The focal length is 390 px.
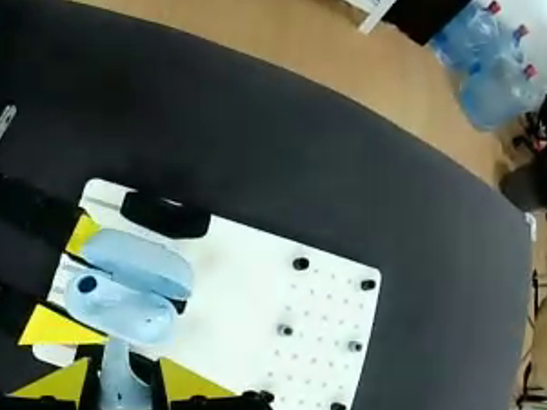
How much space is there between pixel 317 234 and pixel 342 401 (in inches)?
6.45

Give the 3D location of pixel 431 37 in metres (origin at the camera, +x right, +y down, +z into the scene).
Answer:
(0.876, -0.825, 1.726)

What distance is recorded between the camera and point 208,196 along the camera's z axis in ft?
1.105

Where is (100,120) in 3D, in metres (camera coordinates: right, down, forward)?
(-0.151, -0.079, 0.315)

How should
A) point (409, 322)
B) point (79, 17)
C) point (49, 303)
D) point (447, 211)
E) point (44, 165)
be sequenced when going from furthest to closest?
point (447, 211) > point (409, 322) > point (79, 17) > point (44, 165) > point (49, 303)

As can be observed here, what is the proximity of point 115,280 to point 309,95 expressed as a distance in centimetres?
32.9

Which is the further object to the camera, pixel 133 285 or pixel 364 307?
pixel 364 307

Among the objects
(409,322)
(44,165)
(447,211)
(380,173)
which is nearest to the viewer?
(44,165)

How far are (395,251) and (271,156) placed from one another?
0.170 metres

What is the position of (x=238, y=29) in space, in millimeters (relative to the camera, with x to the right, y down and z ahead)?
(-91, -664, 1364)

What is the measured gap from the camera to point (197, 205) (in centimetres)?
33.1

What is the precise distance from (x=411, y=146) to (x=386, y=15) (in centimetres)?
157.7

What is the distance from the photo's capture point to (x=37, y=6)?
0.319 metres

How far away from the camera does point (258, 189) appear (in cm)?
35.9

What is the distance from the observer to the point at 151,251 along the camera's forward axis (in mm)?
146

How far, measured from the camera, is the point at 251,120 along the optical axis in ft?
1.235

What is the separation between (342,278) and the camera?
36.4 cm

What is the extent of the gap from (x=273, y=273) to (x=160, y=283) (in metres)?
0.198

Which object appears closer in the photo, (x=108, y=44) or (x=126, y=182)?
(x=126, y=182)

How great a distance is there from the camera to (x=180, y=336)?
0.947 feet

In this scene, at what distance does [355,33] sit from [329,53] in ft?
0.778

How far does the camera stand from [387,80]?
5.251 ft
